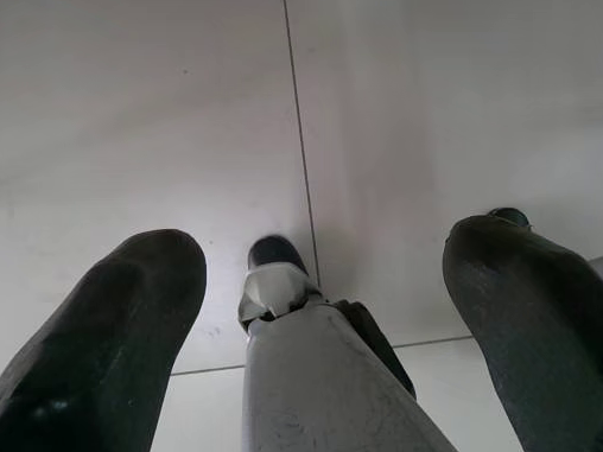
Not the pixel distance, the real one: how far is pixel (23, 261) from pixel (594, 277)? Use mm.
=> 664 millimeters
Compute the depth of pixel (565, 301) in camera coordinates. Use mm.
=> 69 millimeters
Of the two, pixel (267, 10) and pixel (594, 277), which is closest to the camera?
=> Pixel (594, 277)
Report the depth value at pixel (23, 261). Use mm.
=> 602 millimeters
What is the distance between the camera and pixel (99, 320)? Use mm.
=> 65 millimeters
